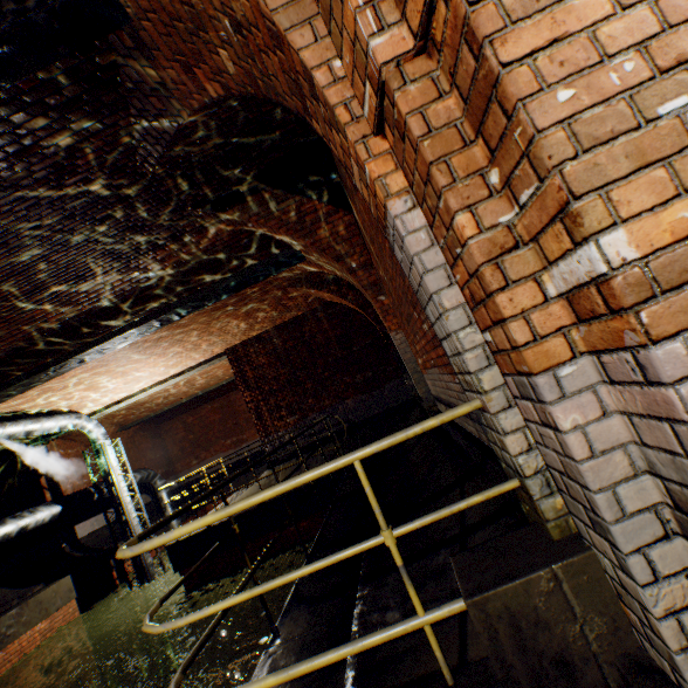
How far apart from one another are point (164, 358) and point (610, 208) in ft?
38.8

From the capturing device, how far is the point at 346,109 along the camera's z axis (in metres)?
1.64

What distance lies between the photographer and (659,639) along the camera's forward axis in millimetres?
1069

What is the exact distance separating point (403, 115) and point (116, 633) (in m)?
16.8

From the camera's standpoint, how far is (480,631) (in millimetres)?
1321

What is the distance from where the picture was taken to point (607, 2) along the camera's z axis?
2.94 ft

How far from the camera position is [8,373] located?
283 inches

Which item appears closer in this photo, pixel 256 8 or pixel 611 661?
pixel 611 661

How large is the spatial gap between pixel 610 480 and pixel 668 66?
107 cm

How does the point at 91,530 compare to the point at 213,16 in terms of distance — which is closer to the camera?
the point at 213,16

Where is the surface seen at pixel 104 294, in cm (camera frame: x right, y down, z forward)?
(-388, -81, 622)

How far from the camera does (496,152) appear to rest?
110cm

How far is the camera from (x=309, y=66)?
64.7 inches

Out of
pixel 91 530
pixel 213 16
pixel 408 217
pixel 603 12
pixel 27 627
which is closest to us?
pixel 603 12

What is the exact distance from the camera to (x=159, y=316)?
7.08 m

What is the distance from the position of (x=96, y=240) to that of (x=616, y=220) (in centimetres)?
585

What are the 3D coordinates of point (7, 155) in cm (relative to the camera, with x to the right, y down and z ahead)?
(-286, -161, 328)

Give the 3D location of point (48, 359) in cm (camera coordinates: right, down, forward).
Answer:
(-556, 30, 724)

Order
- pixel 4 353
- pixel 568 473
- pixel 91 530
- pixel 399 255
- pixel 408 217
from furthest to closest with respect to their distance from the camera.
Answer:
1. pixel 91 530
2. pixel 4 353
3. pixel 399 255
4. pixel 408 217
5. pixel 568 473

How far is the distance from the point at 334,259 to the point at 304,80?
15.0 ft

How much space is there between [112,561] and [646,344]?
1692cm

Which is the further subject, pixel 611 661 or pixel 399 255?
pixel 399 255

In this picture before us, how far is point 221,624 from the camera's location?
358 inches
